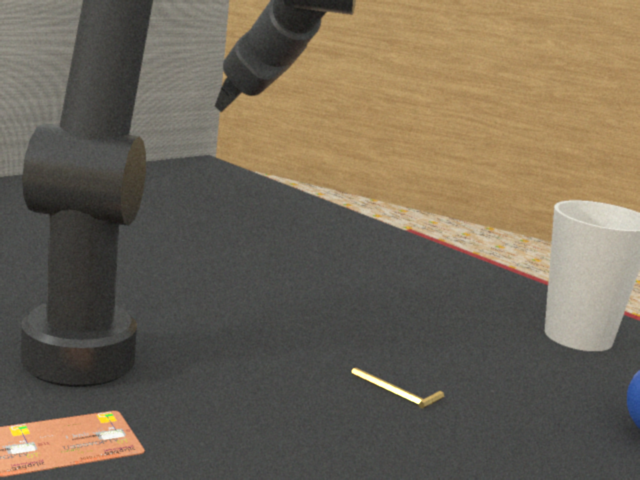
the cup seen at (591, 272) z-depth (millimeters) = 801
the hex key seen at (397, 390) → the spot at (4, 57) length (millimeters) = 621
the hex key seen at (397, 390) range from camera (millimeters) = 707
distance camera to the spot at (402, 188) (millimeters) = 4396
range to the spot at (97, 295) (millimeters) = 663
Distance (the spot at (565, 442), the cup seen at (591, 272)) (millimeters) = 179
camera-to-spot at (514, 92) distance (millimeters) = 4079
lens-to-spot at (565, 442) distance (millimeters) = 671
